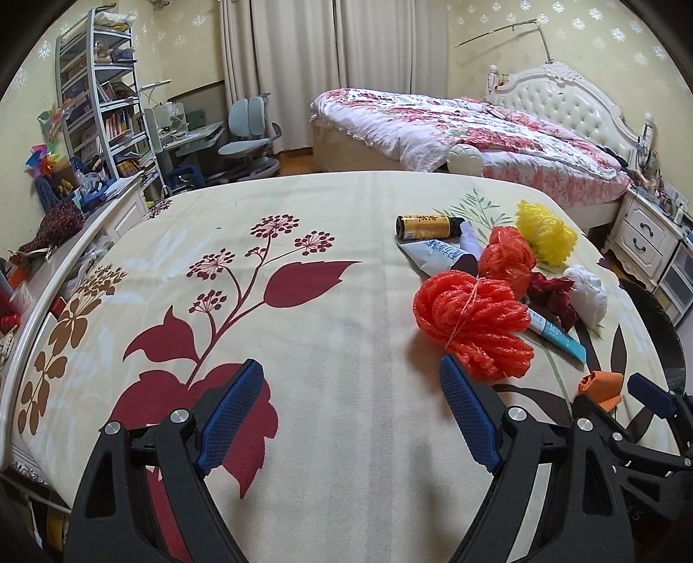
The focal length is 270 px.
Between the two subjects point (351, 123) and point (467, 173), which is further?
point (351, 123)

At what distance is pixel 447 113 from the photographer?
99.8 cm

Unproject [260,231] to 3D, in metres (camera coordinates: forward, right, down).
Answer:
(0.285, -0.099, -0.068)

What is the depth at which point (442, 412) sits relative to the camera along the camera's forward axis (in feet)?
0.445

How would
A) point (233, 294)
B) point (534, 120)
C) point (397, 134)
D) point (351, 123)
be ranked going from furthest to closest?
point (534, 120), point (351, 123), point (397, 134), point (233, 294)

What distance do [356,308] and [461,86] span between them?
362.3 centimetres

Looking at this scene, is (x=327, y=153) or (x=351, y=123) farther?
(x=327, y=153)

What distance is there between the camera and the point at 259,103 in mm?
1790

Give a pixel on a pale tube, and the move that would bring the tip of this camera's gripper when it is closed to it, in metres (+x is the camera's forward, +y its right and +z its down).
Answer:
[438, 256], offset (0.065, 0.069, -0.061)

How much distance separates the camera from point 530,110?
1625 millimetres

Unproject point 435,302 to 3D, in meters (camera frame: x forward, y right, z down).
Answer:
(0.143, 0.049, 0.006)

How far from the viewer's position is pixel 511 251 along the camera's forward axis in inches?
6.27

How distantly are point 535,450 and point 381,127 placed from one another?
98.8 centimetres

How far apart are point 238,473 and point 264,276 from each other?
0.163 metres

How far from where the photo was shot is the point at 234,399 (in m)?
0.088

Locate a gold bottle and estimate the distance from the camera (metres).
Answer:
[427,226], 0.241 metres

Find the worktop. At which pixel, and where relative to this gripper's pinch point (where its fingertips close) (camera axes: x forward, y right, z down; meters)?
(303, 329), offset (0.055, -0.031, -0.007)

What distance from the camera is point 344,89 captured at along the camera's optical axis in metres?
1.591

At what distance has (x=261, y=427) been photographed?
134 millimetres

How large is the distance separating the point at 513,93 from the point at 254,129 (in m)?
2.593
